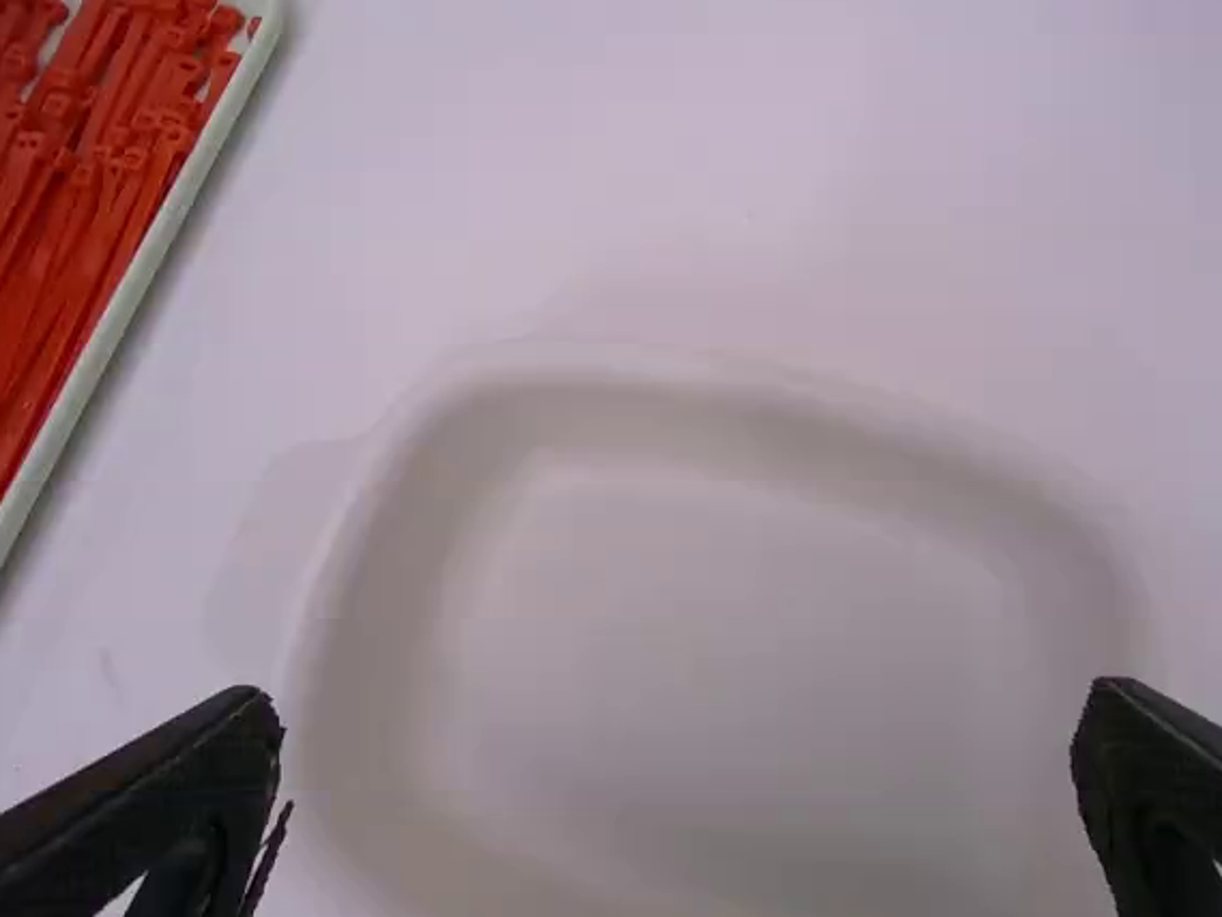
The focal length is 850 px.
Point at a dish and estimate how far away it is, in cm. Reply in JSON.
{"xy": [718, 630], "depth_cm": 22.0}
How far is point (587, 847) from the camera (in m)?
0.205
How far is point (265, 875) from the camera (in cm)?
21.1
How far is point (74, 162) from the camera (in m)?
0.283
